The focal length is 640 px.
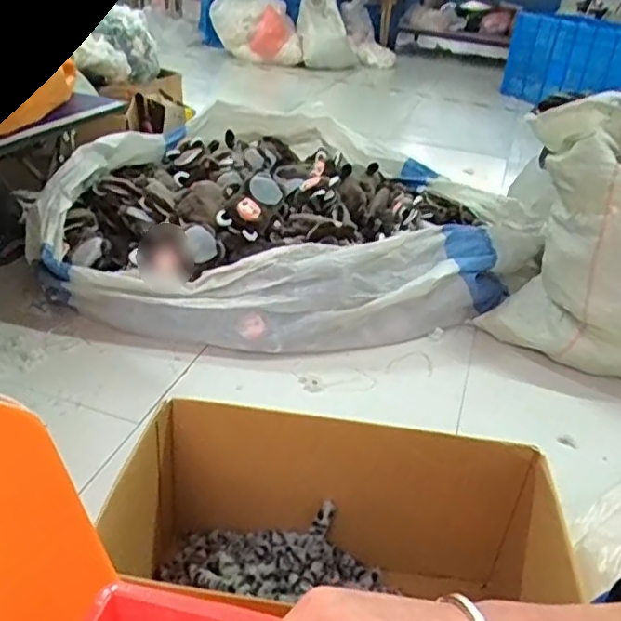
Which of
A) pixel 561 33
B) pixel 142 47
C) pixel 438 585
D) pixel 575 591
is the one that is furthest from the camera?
pixel 561 33

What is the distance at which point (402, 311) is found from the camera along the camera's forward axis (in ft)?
4.855

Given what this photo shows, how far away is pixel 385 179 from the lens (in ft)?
6.380

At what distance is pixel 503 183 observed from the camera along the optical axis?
2512 mm

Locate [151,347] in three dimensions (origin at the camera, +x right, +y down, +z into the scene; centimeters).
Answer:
(-36.7, 8.5, 147.4)

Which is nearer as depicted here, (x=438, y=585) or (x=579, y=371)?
(x=438, y=585)

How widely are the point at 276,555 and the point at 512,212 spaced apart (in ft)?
3.849

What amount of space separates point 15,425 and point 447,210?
149.2cm

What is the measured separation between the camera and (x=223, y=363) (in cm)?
137.5

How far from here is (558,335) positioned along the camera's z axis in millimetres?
1451

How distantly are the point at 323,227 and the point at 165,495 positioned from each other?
2.485 ft

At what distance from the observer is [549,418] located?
1338 millimetres

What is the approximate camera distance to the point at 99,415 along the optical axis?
124.6cm

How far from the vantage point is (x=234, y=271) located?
1392 mm

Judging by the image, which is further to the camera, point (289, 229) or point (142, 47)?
point (142, 47)

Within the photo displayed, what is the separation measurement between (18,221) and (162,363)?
1.979 feet

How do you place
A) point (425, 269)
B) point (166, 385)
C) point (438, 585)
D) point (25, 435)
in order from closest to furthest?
point (25, 435), point (438, 585), point (166, 385), point (425, 269)

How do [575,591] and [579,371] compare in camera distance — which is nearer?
[575,591]

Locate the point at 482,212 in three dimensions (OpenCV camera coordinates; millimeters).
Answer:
(473, -270, 1756)

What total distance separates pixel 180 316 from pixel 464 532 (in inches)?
29.44

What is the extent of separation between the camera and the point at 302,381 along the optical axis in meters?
1.372

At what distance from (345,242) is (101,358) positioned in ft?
1.943

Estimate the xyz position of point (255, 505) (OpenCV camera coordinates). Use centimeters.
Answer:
(-8.5, 29.9, 97.7)
